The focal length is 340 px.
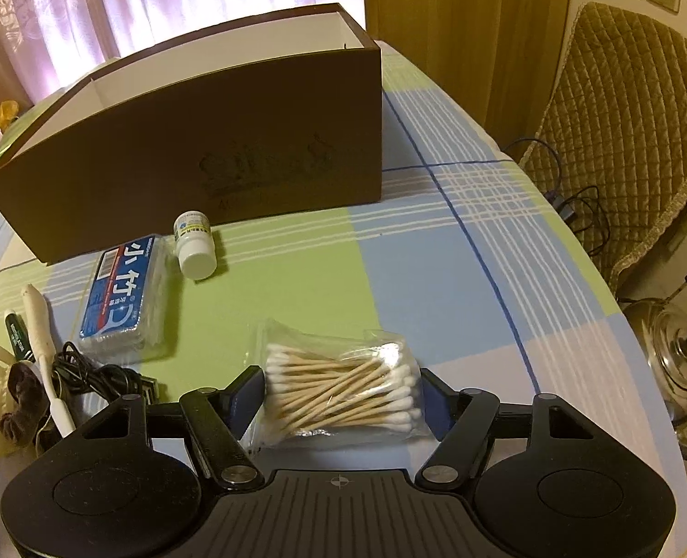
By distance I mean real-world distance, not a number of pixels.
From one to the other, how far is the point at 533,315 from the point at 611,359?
0.06m

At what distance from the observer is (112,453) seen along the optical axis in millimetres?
53

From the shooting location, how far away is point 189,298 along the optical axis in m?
0.21

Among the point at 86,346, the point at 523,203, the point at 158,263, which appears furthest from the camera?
the point at 523,203

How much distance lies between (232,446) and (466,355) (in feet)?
0.46

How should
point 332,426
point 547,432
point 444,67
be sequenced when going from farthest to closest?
point 444,67, point 332,426, point 547,432

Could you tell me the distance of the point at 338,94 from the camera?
0.18 metres

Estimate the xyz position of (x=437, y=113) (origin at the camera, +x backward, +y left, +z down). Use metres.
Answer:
(-0.339, -0.103, -0.184)

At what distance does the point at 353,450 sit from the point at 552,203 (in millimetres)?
616

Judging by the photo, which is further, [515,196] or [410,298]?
[515,196]

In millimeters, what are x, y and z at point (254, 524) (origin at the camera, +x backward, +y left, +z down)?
(-42, 14, 39)

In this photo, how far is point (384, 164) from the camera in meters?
0.28

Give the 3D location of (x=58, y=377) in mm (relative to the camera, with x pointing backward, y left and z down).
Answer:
(-155, 183, 61)

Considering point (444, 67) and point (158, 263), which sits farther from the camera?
point (444, 67)

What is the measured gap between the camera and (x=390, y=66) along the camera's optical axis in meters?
0.44

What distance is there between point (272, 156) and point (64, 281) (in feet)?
0.72

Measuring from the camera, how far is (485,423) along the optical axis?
0.07 m

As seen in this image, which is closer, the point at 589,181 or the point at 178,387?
the point at 178,387

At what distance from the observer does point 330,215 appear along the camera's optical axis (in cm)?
24.6

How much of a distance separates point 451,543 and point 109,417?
0.272 ft

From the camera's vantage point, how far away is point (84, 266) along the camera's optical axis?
0.24 m

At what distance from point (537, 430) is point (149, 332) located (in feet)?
0.62

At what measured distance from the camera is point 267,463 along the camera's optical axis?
129mm
